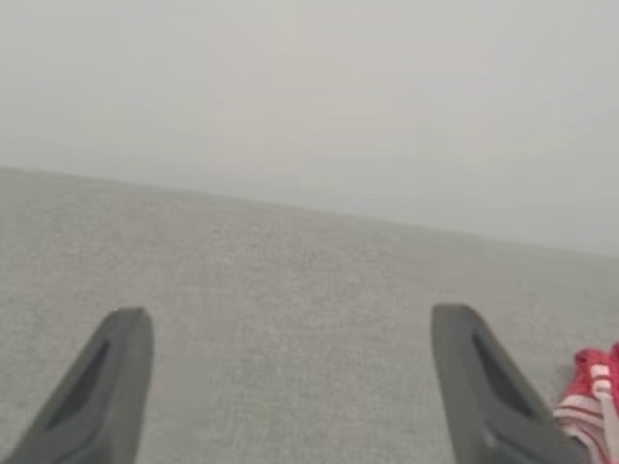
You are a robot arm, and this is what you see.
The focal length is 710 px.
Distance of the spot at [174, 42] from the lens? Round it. 63 cm
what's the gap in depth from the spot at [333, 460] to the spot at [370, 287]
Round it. 12 cm
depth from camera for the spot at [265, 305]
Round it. 36 cm
